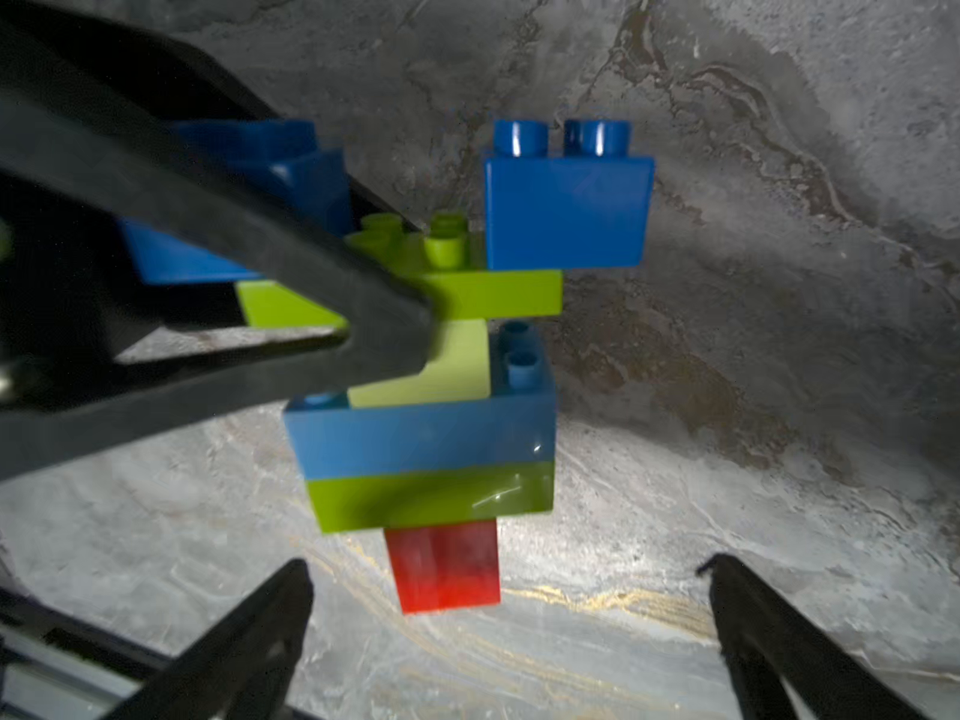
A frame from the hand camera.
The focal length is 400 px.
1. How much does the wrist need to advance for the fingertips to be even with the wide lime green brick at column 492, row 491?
0.8 inches
